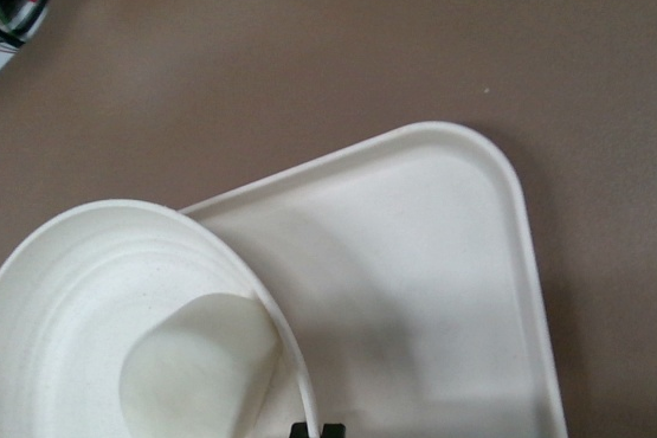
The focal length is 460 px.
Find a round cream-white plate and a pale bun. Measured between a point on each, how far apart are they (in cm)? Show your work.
Round cream-white plate: at (51, 350), depth ≈ 22.7 cm
Pale bun: at (193, 375), depth ≈ 16.6 cm
Offset in the image plane ≈ 9.2 cm
Depth offset = 22.7 − 16.6 = 6.1 cm
Total distance = √(offset in the image plane² + depth offset²) = √(9.2² + 6.1²) = 11.0 cm
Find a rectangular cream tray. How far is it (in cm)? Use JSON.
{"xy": [440, 303], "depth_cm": 16.5}
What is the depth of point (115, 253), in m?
0.205
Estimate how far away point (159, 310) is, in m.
0.207
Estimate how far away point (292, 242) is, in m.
0.196
